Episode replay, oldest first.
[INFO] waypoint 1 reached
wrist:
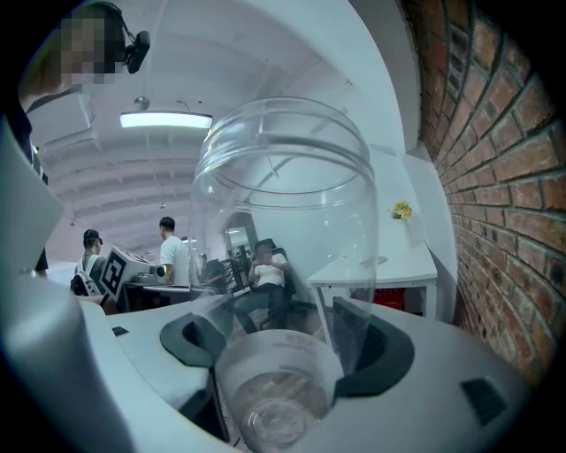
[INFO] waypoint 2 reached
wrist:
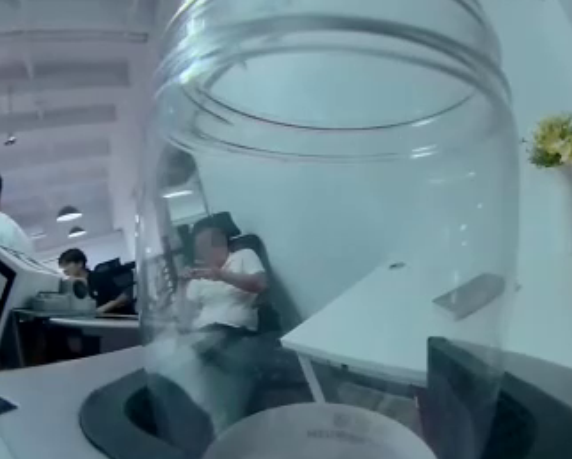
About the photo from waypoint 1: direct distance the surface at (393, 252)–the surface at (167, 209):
483.1 cm
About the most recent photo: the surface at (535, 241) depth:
57.7 cm
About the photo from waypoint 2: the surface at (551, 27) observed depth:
39.8 cm
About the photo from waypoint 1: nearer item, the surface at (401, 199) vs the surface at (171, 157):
the surface at (401, 199)
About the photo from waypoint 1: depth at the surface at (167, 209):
314.4 cm
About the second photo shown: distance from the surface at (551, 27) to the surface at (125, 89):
430.5 cm
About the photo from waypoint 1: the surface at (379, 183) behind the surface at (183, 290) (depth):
82.7 cm
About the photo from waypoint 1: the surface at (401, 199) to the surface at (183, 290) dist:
133.4 cm
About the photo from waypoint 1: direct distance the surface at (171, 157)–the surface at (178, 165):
32.7 cm
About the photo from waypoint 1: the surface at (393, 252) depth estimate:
83.4 cm
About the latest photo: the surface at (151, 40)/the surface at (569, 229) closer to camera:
the surface at (569, 229)
